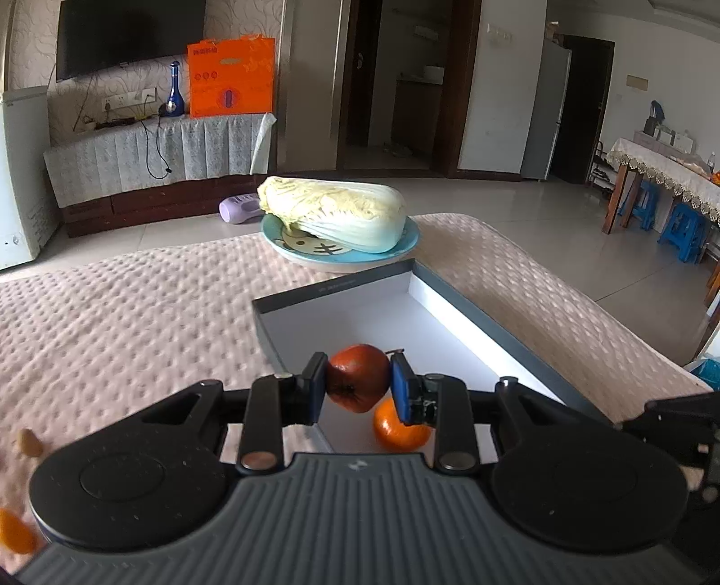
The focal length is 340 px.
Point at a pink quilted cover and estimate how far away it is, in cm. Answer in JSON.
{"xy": [101, 340], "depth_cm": 25.6}
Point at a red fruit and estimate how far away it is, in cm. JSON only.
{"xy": [358, 372], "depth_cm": 13.5}
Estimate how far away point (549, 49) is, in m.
2.194
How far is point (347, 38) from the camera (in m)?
1.655
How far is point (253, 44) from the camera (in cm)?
116.6
